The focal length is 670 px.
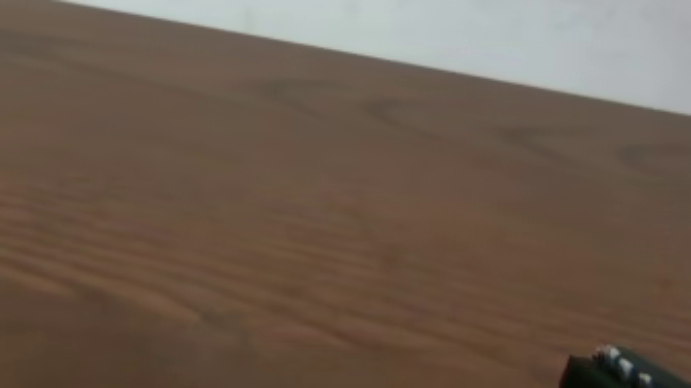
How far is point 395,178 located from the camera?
45.8 centimetres

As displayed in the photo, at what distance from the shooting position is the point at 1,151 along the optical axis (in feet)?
1.274

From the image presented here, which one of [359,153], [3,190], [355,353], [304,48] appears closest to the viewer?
[355,353]

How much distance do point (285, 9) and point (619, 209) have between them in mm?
315

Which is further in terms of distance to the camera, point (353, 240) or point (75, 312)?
point (353, 240)

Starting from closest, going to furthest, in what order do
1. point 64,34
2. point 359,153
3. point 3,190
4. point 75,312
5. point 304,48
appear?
point 75,312 → point 3,190 → point 359,153 → point 64,34 → point 304,48

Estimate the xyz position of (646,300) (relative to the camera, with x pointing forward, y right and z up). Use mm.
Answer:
(412, 171, -60)

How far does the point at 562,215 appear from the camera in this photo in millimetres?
467

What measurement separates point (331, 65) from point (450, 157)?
0.152 metres

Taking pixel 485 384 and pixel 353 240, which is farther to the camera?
pixel 353 240

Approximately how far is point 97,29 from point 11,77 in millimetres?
113

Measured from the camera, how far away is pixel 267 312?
333mm

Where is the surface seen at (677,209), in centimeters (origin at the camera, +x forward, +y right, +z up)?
(50.6, 23.3, -1.0)

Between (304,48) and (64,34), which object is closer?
(64,34)

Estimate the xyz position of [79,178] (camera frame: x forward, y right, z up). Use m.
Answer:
(0.383, -0.158, 0.009)

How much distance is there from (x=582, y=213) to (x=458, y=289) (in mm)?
141

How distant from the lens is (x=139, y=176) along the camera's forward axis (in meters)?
0.398

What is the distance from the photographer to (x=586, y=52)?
619mm

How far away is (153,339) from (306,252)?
10.5 cm

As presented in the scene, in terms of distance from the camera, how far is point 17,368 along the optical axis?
0.899ft

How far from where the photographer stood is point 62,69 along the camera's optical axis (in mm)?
483

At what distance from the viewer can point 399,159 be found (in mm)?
479

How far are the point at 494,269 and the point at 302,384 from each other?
0.489 ft
